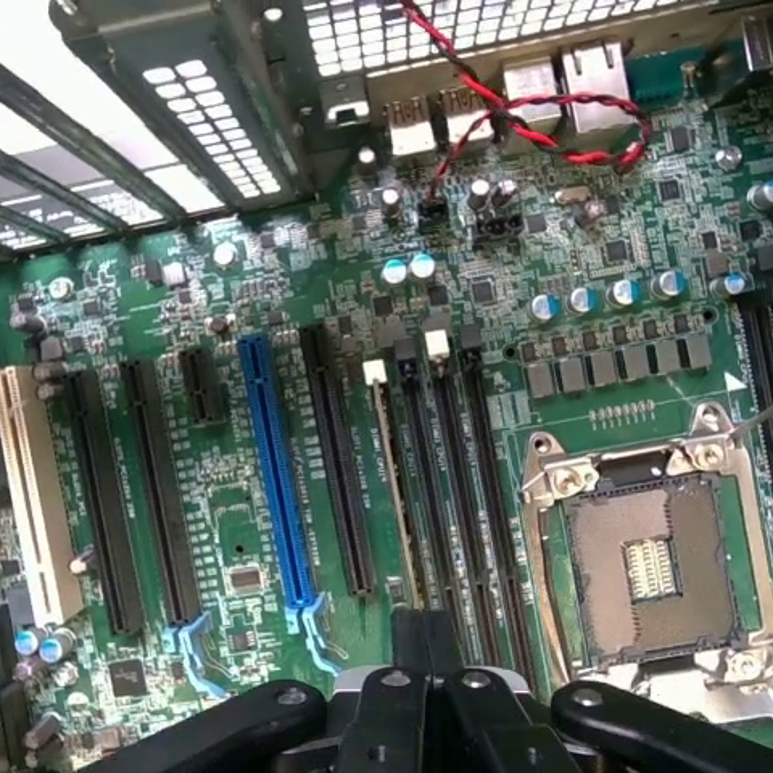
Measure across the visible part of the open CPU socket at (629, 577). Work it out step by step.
Actual span ≈ 7.8 cm
Endpoints: (535, 594), (766, 555)
Span in pixels = √((766 - 535)² + (594 - 555)²) = 234 px
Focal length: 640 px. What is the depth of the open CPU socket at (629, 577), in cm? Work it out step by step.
Distance = focal length × actual span / span in pixels = 640 × 7.8 / 234 = 21.3 cm
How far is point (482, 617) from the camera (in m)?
0.209
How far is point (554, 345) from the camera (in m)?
0.211
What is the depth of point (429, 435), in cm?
21.2
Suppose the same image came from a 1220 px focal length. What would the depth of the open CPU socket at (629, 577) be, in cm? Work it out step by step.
Distance = focal length × actual span / span in pixels = 1220 × 7.8 / 234 = 40.7 cm
